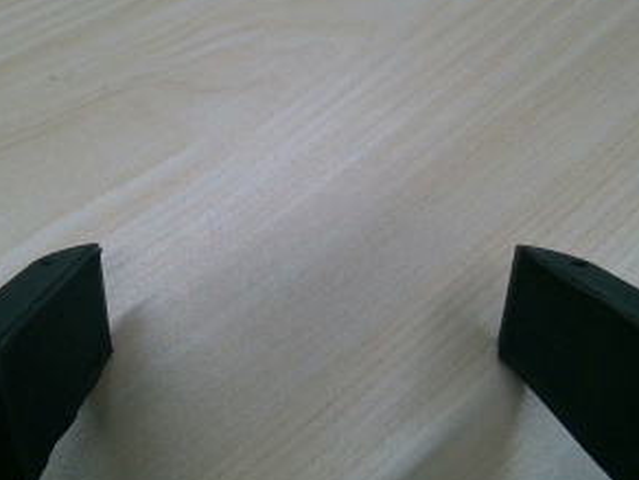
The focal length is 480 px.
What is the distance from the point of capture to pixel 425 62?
0.475 feet

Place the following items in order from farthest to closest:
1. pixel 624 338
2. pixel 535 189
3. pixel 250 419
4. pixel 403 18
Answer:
pixel 403 18 → pixel 535 189 → pixel 250 419 → pixel 624 338

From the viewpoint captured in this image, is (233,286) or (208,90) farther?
(208,90)

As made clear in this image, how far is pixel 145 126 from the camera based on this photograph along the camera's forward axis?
12.4 cm

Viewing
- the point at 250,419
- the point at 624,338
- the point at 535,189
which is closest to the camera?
the point at 624,338

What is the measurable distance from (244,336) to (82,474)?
4.0 cm

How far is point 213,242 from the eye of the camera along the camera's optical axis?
110 mm

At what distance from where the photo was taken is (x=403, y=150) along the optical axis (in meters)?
0.13

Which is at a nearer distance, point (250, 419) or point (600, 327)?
point (600, 327)

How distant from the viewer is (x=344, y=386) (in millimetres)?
98

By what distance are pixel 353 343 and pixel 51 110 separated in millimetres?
102

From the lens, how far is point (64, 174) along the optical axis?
115 mm

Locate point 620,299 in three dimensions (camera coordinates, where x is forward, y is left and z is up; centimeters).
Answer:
(7.2, -4.2, -0.8)

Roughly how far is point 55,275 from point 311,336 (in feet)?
0.17

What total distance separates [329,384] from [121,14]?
0.422ft

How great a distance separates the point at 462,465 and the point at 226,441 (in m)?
0.04

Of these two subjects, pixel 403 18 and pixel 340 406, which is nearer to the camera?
pixel 340 406

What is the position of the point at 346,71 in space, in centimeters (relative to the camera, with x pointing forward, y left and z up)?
(14.0, -0.7, 4.9)

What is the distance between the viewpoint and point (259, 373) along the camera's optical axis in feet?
0.32

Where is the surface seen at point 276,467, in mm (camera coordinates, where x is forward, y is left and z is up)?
(89, 8, -43)

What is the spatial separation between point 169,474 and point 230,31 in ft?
0.40

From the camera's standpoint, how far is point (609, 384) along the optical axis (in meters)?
0.07

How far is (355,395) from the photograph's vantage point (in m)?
0.10
